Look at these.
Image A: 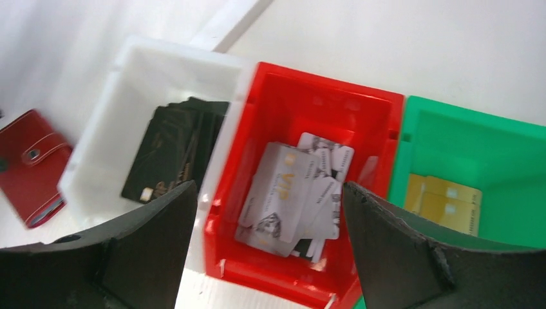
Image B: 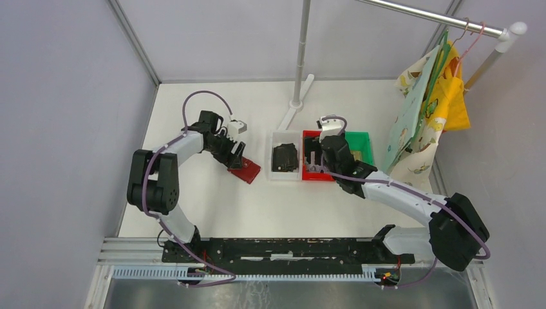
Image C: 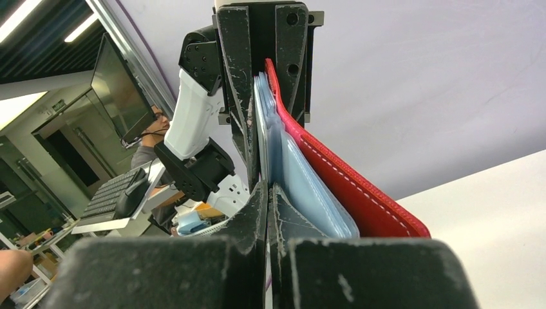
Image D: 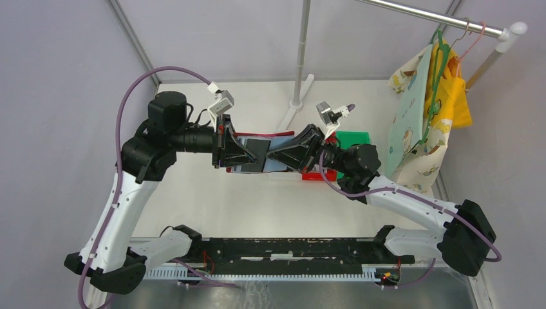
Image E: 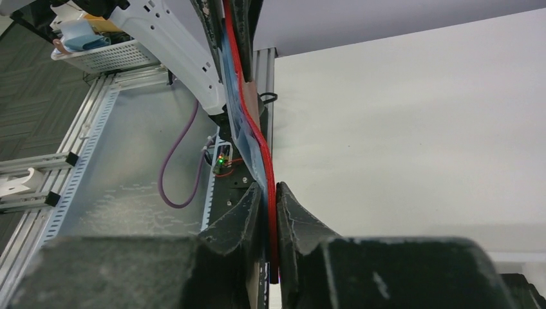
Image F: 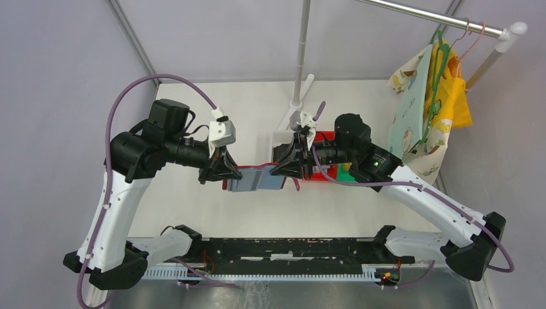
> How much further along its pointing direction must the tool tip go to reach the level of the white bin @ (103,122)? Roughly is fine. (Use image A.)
About 8 centimetres, forward only.
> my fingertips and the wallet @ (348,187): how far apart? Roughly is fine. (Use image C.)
5 centimetres.
